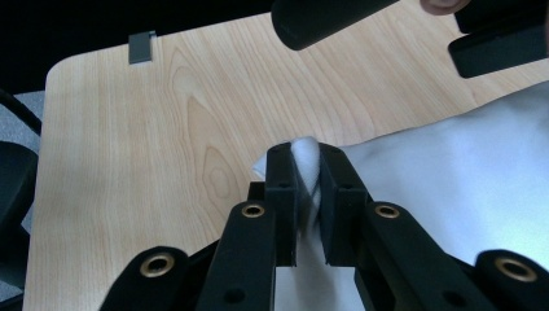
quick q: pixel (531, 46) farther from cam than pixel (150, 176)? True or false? false
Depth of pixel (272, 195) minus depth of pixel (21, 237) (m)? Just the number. -0.146
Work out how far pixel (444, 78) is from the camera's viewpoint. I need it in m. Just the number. 0.255
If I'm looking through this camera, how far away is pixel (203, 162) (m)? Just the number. 0.207
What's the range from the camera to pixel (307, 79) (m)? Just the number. 0.254
